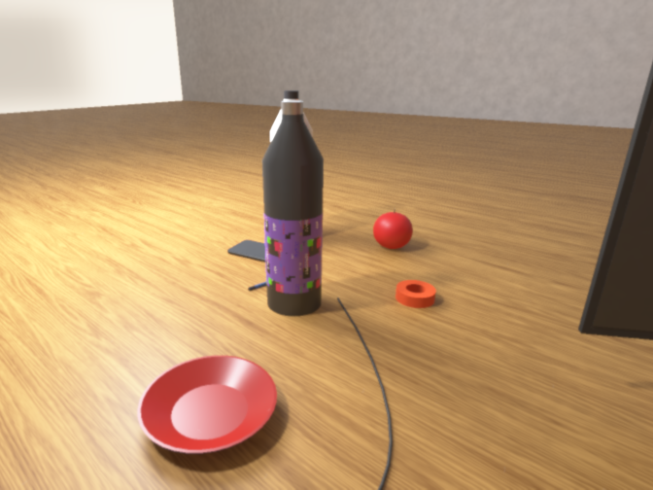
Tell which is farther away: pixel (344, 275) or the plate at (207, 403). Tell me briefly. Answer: Pixel (344, 275) is more distant.
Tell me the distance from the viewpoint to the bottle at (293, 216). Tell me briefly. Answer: Maybe 604 millimeters.
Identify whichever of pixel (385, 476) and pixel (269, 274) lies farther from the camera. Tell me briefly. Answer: I think pixel (269, 274).
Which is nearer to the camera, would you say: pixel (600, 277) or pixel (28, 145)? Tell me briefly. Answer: Pixel (600, 277), it seems.
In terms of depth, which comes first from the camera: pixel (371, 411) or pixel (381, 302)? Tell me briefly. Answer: It looks like pixel (371, 411) is nearer.
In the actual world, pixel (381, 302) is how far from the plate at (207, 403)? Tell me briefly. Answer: approx 333 millimeters
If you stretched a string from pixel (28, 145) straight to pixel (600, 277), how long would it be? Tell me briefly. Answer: My estimate is 2537 millimeters.
